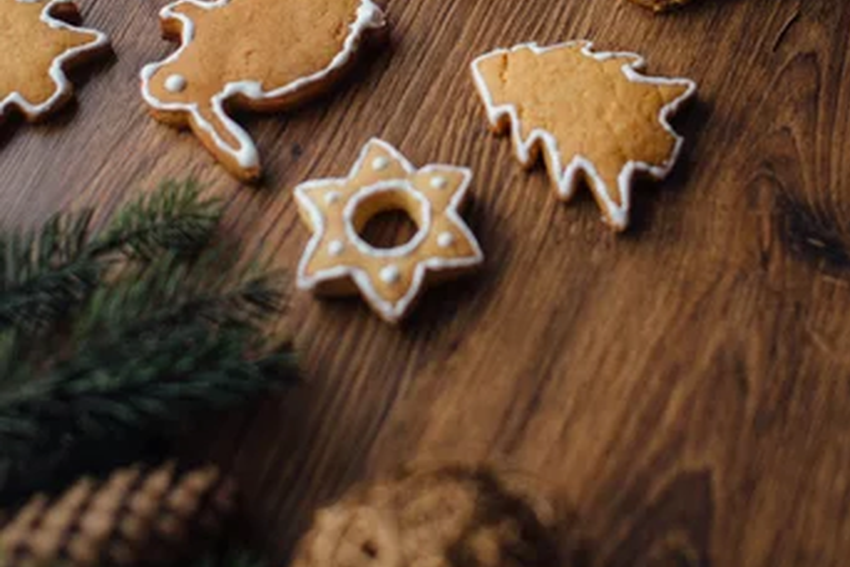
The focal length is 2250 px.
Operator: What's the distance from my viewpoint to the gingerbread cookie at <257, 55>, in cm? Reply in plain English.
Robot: 69.1cm, roughly.
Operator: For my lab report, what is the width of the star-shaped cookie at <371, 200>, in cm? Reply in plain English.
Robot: The star-shaped cookie at <371, 200>: about 5.3cm.
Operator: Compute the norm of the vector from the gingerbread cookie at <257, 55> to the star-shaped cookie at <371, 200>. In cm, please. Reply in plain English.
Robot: Just about 6.1cm.
